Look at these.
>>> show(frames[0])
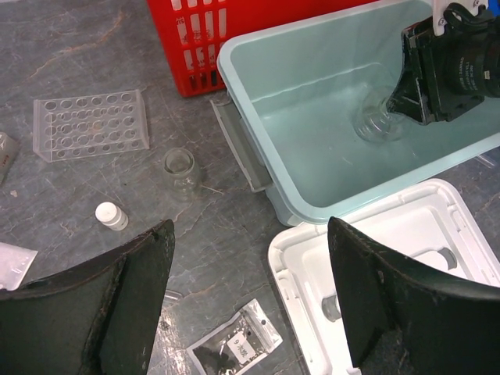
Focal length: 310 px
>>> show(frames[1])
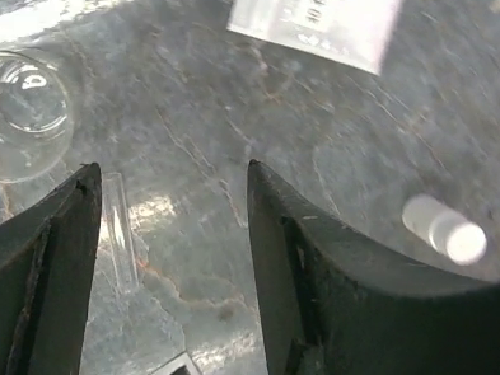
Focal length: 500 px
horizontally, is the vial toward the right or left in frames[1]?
right

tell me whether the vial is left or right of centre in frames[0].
left

